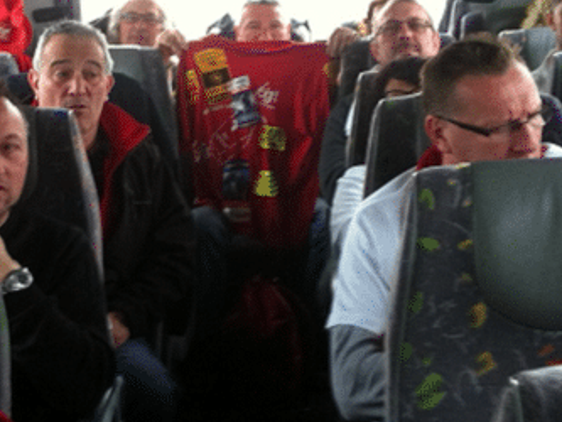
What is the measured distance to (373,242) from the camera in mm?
2033

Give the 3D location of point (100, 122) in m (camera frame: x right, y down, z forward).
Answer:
(-0.57, -0.28, 3.11)

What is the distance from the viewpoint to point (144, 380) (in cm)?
258

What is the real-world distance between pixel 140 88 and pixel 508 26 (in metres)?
6.23

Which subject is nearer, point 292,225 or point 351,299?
point 351,299

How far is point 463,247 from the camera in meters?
1.63

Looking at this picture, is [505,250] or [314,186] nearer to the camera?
[505,250]

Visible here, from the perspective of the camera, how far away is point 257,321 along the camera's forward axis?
11.9 feet

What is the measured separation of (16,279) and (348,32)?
10.7 ft

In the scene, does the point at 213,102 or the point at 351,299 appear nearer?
the point at 351,299

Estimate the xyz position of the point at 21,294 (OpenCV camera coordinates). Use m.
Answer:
(-0.48, 0.16, 1.84)

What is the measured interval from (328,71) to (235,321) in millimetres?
1520

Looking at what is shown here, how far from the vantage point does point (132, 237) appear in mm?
2933

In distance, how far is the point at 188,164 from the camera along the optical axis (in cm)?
451

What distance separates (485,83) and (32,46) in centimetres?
771

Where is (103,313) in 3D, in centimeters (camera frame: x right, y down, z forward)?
(-38, 22, 212)

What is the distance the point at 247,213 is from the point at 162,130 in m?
0.87

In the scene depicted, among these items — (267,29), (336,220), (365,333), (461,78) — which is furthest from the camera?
(267,29)

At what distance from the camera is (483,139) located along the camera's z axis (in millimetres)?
2308

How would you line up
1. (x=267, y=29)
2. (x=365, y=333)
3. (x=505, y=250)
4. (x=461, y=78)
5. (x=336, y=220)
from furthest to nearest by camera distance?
(x=267, y=29), (x=336, y=220), (x=461, y=78), (x=365, y=333), (x=505, y=250)

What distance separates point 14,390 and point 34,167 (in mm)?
579

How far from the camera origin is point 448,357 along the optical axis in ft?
5.37

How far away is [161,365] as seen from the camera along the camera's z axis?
2.70 metres
